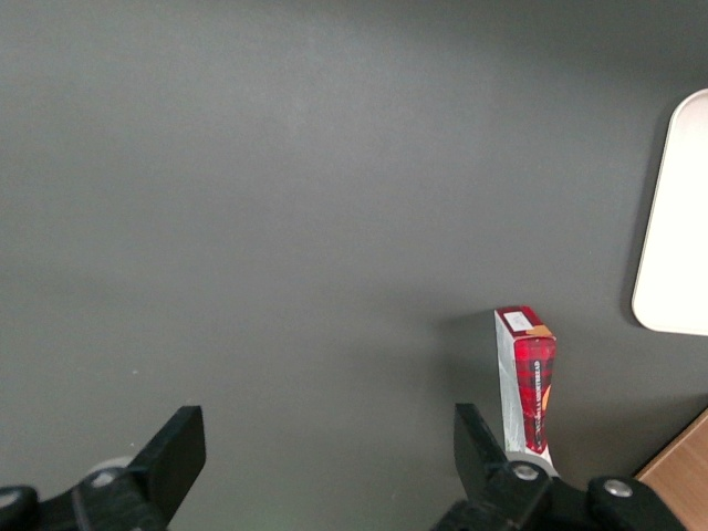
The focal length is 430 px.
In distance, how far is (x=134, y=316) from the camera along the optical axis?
566 millimetres

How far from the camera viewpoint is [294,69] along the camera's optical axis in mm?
484

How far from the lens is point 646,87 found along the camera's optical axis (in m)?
0.456

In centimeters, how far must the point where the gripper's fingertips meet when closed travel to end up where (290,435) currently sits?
45.9

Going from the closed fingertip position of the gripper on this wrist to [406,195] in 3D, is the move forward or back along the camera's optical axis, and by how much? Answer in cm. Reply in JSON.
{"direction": "forward", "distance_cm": 33.8}

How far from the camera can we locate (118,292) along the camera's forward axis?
56.1cm

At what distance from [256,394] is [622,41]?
59.4 centimetres

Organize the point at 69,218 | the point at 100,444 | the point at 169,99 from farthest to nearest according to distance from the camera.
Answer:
the point at 100,444 → the point at 69,218 → the point at 169,99

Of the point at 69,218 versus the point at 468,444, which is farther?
the point at 69,218

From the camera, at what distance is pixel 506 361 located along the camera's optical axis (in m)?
0.483

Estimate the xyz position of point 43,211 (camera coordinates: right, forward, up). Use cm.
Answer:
(-40.2, 54.6, 7.6)

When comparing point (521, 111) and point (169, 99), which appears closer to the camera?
point (521, 111)

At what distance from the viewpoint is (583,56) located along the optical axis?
17.92 inches

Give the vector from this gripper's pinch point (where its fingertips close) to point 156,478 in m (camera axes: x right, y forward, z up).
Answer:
(-0.042, -0.048, -0.004)

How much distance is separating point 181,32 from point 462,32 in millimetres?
316

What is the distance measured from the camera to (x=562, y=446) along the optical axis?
0.549 m

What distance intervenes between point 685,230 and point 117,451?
0.788 meters

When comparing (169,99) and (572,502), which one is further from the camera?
(169,99)

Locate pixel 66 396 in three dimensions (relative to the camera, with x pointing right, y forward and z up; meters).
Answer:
(-0.409, 0.601, -0.177)

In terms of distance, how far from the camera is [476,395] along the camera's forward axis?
546 mm

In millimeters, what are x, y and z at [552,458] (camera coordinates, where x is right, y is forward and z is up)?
(254, 554, -243)

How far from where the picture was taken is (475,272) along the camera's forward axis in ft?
1.685

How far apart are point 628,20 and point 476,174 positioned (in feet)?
0.705

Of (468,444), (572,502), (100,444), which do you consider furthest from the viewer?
(100,444)

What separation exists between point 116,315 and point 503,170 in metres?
0.523

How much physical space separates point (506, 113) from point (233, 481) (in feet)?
1.961

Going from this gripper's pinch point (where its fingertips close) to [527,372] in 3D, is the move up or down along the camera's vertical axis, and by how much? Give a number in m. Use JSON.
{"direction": "down", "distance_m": 0.048}
